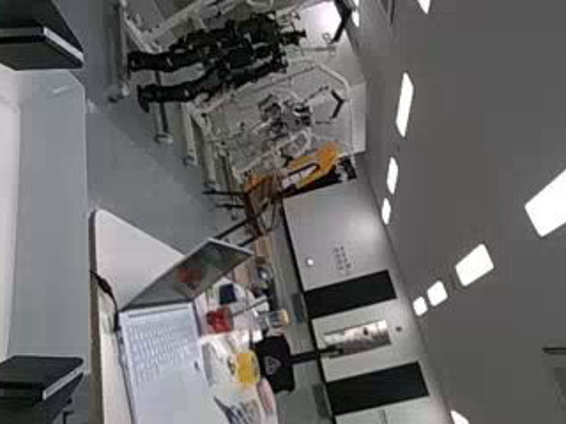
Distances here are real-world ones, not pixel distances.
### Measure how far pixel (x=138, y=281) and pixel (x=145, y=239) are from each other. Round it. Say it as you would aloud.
Thirteen centimetres

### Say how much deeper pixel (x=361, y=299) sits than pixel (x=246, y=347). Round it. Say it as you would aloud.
Five hundred forty centimetres

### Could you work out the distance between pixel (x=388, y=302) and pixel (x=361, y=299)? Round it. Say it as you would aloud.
Forty-eight centimetres

